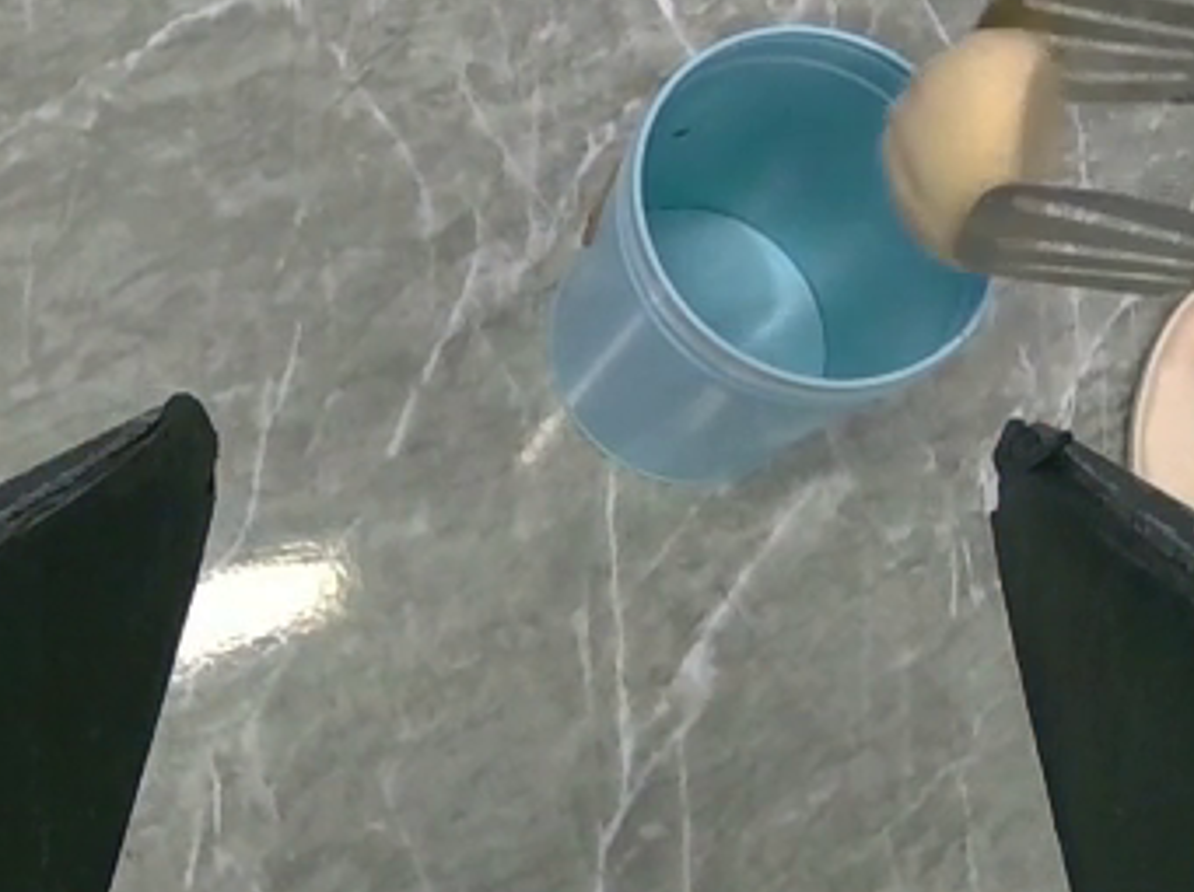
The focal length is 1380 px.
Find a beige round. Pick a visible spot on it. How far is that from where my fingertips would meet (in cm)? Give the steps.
Where the fingertips would meet: pixel (599, 444), depth ≈ 14.9 cm
Beige round: pixel (964, 134), depth ≈ 30.0 cm
Ahead = object depth - fingertip depth = 30.0 - 14.9 = 15.1 cm
Right of the fingertips ≈ 7.4 cm
Down from the fingertips ≈ -5.0 cm
Straight-line distance = √(ahead² + right² + down²) = √(15.1² + 7.4² + (-5.0)²) = 17.5 cm
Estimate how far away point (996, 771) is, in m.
0.493
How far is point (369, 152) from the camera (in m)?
0.512
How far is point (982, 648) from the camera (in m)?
0.506
